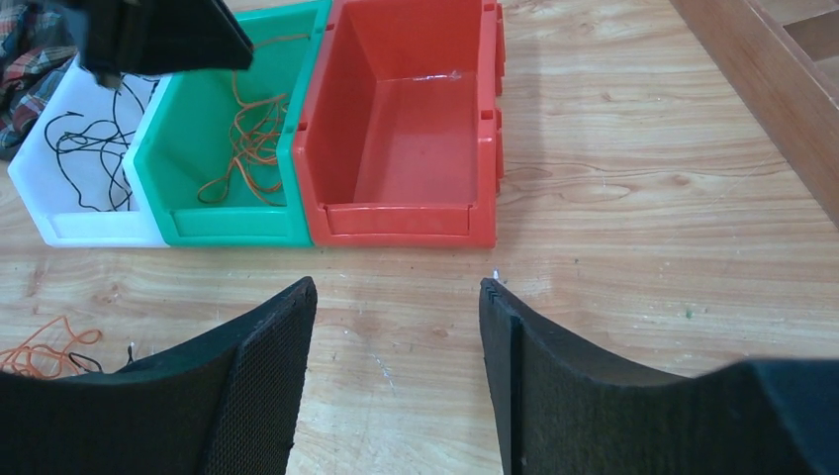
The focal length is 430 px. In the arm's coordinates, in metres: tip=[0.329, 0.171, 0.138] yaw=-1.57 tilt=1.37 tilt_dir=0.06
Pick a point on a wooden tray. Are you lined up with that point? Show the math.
Wooden tray: pixel (770, 39)
Where the gripper would land, going straight down: (457, 364)
Error right in the picture ≈ 0.204 m
Error up in the picture ≈ 0.171 m
Picture right, in the arm's axes = (cos(yaw), sin(yaw)) = (cos(-1.57), sin(-1.57)) = (0.001, -1.000)
Picture up, in the arm's axes = (-sin(yaw), cos(yaw)) = (1.000, 0.001)
Move = error right × picture right + error up × picture up = 0.204 × (0.001, -1.000) + 0.171 × (1.000, 0.001) = (0.171, -0.204) m
Target = tip + move = (0.329, 0.171) + (0.171, -0.204) = (0.500, -0.033) m
Distance to move = √(0.171² + (-0.204)²) = 0.266 m
Lined up (within 0.02 m)? 0.266 ≥ 0.02, so no
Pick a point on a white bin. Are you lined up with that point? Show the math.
White bin: pixel (59, 195)
Where the gripper would land, going straight down: (457, 364)
Error right in the picture ≈ -0.315 m
Error up in the picture ≈ 0.137 m
Picture right, in the arm's axes = (cos(yaw), sin(yaw)) = (cos(-1.57), sin(-1.57)) = (0.001, -1.000)
Picture up, in the arm's axes = (-sin(yaw), cos(yaw)) = (1.000, 0.001)
Move = error right × picture right + error up × picture up = -0.315 × (0.001, -1.000) + 0.137 × (1.000, 0.001) = (0.137, 0.315) m
Target = tip + move = (0.329, 0.171) + (0.137, 0.315) = (0.466, 0.486) m
Distance to move = √(0.137² + 0.315²) = 0.344 m
Lined up (within 0.02 m)? 0.344 ≥ 0.02, so no
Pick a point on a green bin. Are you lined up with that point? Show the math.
Green bin: pixel (184, 150)
Where the gripper would land, going straight down: (457, 364)
Error right in the picture ≈ -0.191 m
Error up in the picture ≈ 0.152 m
Picture right, in the arm's axes = (cos(yaw), sin(yaw)) = (cos(-1.57), sin(-1.57)) = (0.001, -1.000)
Picture up, in the arm's axes = (-sin(yaw), cos(yaw)) = (1.000, 0.001)
Move = error right × picture right + error up × picture up = -0.191 × (0.001, -1.000) + 0.152 × (1.000, 0.001) = (0.152, 0.191) m
Target = tip + move = (0.329, 0.171) + (0.152, 0.191) = (0.481, 0.362) m
Distance to move = √(0.152² + 0.191²) = 0.244 m
Lined up (within 0.02 m)? 0.244 ≥ 0.02, so no
